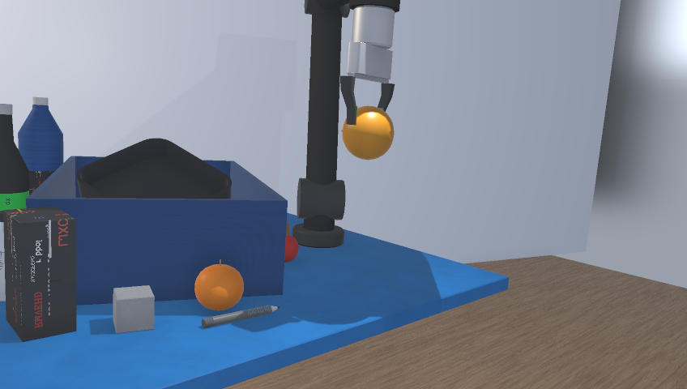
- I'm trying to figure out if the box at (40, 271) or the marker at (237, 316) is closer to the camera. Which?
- The box.
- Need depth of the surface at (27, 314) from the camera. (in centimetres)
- 74.7 centimetres.
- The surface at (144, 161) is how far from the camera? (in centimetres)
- 115.4 centimetres.
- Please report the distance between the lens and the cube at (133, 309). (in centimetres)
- 79.9 centimetres.
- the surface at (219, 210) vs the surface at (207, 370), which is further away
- The surface at (219, 210).
